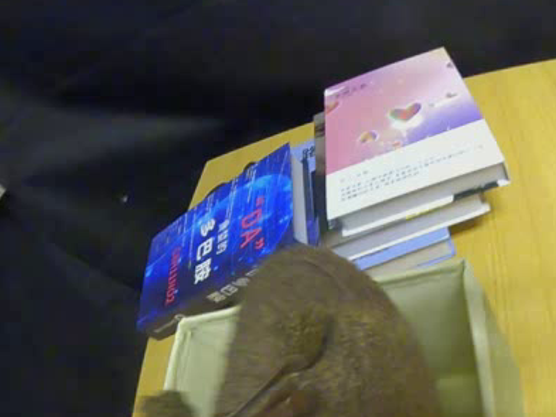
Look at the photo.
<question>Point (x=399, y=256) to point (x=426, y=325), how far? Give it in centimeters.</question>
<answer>around 17.4 cm</answer>
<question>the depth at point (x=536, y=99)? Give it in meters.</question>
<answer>around 0.511 m</answer>
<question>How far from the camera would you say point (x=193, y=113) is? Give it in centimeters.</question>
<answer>around 80.1 cm</answer>
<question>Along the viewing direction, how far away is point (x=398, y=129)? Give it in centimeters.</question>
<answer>around 43.4 cm</answer>
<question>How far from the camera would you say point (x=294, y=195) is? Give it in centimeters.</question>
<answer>around 50.2 cm</answer>
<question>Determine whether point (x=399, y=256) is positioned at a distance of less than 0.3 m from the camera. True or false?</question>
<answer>false</answer>
